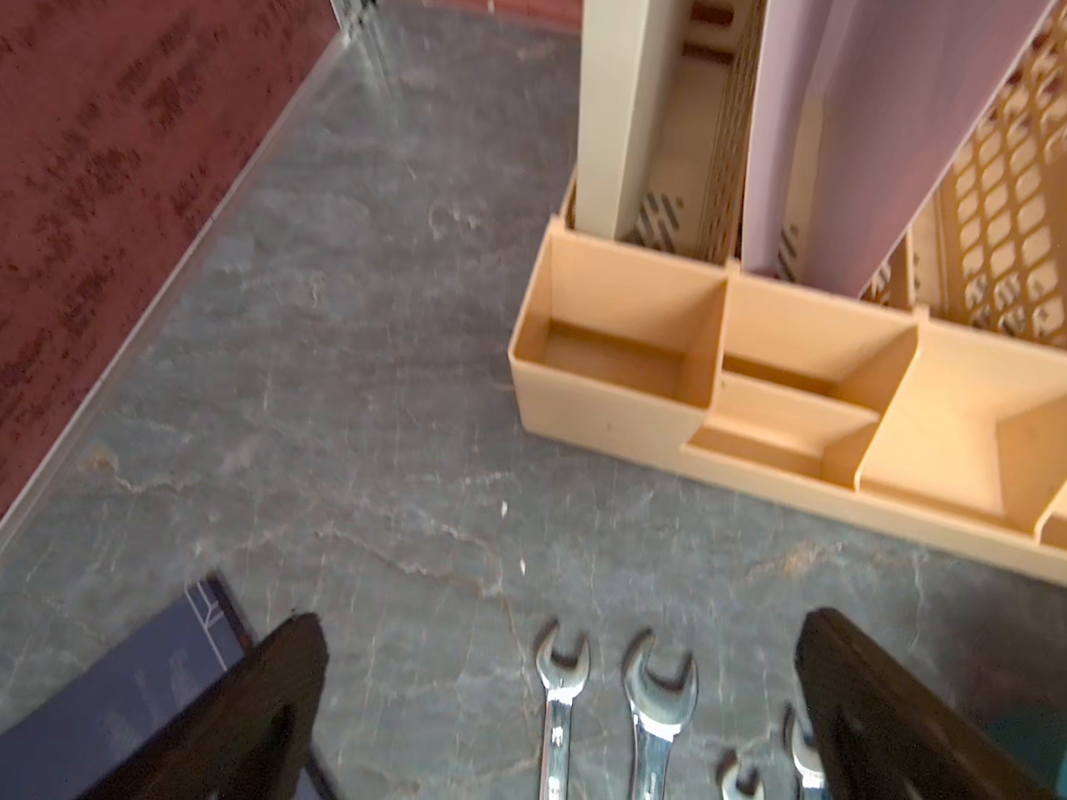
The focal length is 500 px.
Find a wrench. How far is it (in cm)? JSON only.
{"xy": [663, 709], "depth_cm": 23.0}
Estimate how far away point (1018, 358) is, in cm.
20.6
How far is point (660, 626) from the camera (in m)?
0.245
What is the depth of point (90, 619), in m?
0.240
